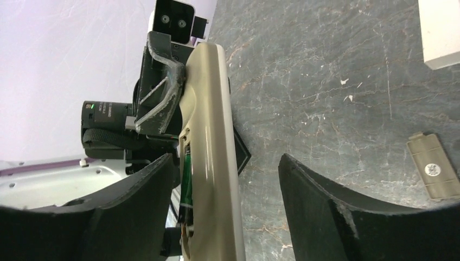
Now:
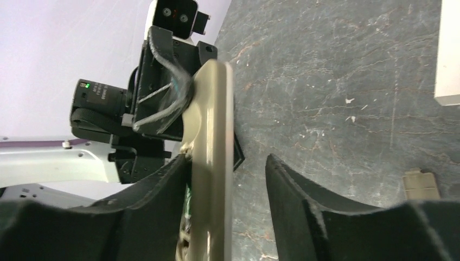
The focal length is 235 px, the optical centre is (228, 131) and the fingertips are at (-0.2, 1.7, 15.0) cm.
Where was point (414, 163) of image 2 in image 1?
[416, 128]
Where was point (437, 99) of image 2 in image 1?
[427, 63]
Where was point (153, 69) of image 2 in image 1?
[154, 72]
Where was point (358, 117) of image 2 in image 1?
[355, 95]
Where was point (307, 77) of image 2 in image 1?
[300, 67]
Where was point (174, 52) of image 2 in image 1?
[174, 54]
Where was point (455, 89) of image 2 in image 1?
[442, 51]
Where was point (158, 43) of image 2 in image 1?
[156, 45]
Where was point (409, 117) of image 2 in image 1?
[403, 86]
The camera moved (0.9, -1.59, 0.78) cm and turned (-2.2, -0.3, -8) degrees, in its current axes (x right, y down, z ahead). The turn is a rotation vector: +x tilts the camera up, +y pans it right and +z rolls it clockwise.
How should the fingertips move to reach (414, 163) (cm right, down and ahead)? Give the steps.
Match in image 1: (416, 128)
Lens distortion: small
Without the rotation = (416, 128) rotated by (2.2, 0.3, 8) degrees = (417, 145)
Shift in y = 145 − 163 = -18 px
Pixels from centre = 145 − 131 = 14 px
Depth = (focal length × move down − pixels from centre × move ahead) / shift = (235 × (-1.59) − 14 × 0.78) / (-18) = (-373.65 − 10.92) / (-18) = -384.57 / (-18) = 21.4 cm
Right of the camera ≈ 17.1 cm
Down from the camera ≈ 3.0 cm
From the fingertips = (right, down, depth) − fingertips = (17.1, 3.0, 21.4) − (-0.2, 1.7, 15.0) = (17.3, 1.3, 6.4) cm
Between the fingers? no
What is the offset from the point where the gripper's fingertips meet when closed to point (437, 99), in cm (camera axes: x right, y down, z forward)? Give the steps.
Match in image 1: (427, 63)
Lens distortion: small
Without the rotation = (427, 63) rotated by (2.2, 0.3, 8) degrees = (439, 82)
Shift in y = 82 − 99 = -17 px
Pixels from centre = 82 − 131 = -49 px
Depth = (focal length × move down − pixels from centre × move ahead) / shift = (235 × (-1.59) − (-49) × 0.78) / (-17) = (-373.65 − (-38.22)) / (-17) = -335.43 / (-17) = 19.7 cm
Right of the camera ≈ 17.7 cm
Down from the camera ≈ -2.7 cm
From the fingertips = (right, down, depth) − fingertips = (17.7, -2.7, 19.7) − (-0.2, 1.7, 15.0) = (17.9, -4.4, 4.7) cm
Between the fingers? no
